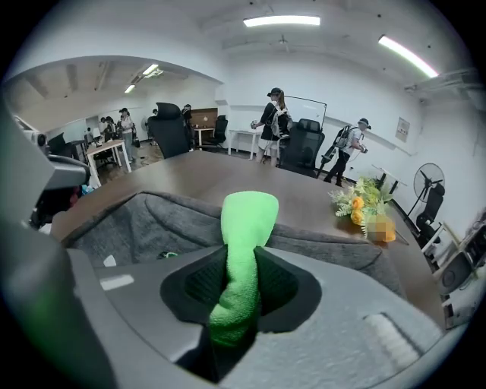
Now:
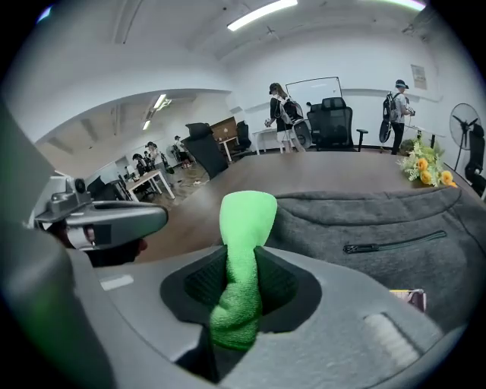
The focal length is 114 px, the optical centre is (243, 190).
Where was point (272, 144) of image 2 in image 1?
[245, 147]
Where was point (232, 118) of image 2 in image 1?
[216, 109]
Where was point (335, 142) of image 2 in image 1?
[299, 161]
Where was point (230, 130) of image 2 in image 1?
[210, 120]
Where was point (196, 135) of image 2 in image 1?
[164, 115]
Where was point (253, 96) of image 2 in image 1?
[243, 95]
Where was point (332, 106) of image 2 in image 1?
[308, 128]
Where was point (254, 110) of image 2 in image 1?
[240, 109]
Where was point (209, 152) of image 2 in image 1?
[172, 136]
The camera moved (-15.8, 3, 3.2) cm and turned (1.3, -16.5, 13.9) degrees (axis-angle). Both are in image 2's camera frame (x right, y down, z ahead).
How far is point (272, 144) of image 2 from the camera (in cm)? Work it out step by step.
Same point in image 1: (245, 147)
Lens distortion: small
Without the rotation = (245, 147) rotated by (-1.3, 16.5, -13.9) degrees = (268, 145)
Parallax in x = 268 - 272 = -4 px, too small to triangulate
Depth by eye: about 327.0 cm
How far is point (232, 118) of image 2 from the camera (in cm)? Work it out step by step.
Same point in image 1: (216, 109)
Lens distortion: too large to triangulate
Depth by eye: about 331.3 cm
